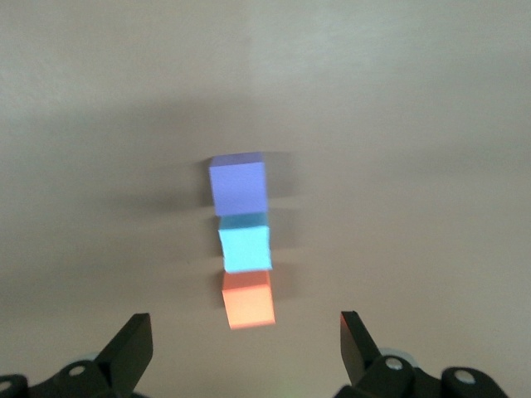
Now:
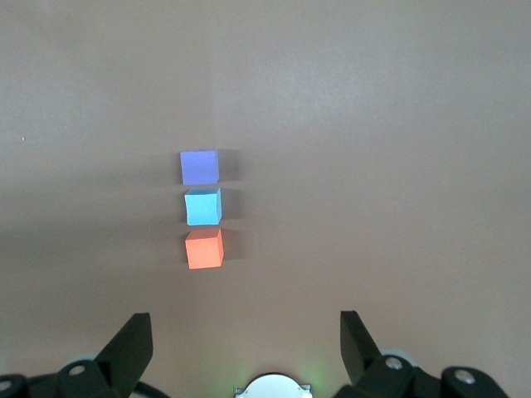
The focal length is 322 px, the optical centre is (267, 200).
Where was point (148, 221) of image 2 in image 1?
[163, 258]
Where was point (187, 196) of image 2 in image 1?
[222, 232]
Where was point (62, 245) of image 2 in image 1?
[46, 295]
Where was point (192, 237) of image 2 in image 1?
[232, 285]
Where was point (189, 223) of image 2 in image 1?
[227, 268]
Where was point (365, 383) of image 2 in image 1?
on the gripper
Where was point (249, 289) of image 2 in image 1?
[306, 334]
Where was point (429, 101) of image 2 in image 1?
out of view
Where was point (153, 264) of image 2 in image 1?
[174, 312]
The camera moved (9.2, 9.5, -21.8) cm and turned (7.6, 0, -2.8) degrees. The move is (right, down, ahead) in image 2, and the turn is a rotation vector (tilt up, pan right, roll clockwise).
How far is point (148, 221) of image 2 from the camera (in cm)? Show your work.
In image 1: (163, 258)
Lens distortion: small
With the camera's turn undone = (163, 258) rotated by (-7.6, 0, 2.8) degrees = (156, 298)
Parallax in y = 298 − 221 = 77 px
Pixels from centre = 298 − 200 = 98 px
Depth = (focal length × move down − pixels from centre × move ahead) / parallax = (322 × 9.5 − 98 × (-21.8)) / 77 = (3059 − (-2136.4)) / 77 = 5195.4 / 77 = 67.5 cm
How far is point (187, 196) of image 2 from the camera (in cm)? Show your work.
In image 1: (222, 232)
Lens distortion: small
With the camera's turn undone = (222, 232) rotated by (-7.6, 0, 2.8) degrees = (218, 274)
Parallax in y = 274 − 196 = 78 px
Pixels from centre = 274 − 200 = 74 px
Depth = (focal length × move down − pixels from centre × move ahead) / parallax = (322 × 9.5 − 74 × (-21.8)) / 78 = (3059 − (-1613.2)) / 78 = 4672.2 / 78 = 59.9 cm
